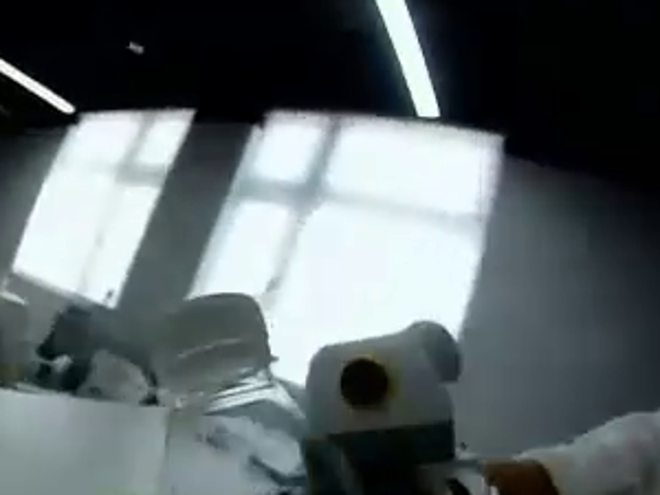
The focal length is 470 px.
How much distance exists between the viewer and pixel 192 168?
11.103 ft

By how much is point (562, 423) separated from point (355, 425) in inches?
95.28

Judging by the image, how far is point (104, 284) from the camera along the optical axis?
3241mm

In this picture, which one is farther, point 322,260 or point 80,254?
point 80,254

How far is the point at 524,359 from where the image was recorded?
2308 millimetres

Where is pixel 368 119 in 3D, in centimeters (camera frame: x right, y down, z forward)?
(28.2, -87.2, 311.6)

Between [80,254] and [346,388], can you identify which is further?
[80,254]

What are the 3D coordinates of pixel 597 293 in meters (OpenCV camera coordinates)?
(1.522, 0.202, 2.315)

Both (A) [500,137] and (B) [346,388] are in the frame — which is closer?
(B) [346,388]

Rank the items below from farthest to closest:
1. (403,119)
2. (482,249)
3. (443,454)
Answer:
(403,119) → (482,249) → (443,454)

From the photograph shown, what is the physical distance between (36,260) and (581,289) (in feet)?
13.872

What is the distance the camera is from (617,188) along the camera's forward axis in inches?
97.86

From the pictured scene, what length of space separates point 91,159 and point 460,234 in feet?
10.582

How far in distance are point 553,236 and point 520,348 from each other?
677 mm

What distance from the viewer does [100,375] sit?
1.990 meters

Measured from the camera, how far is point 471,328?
245.2cm

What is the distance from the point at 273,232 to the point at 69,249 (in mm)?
1898

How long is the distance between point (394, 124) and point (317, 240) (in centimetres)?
95.7

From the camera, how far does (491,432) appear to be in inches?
87.44

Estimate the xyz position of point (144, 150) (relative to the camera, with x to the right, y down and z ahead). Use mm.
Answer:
(-1516, -845, 3629)

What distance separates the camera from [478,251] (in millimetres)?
2592

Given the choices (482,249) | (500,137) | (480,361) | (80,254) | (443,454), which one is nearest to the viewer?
(443,454)

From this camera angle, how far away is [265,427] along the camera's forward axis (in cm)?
10.7
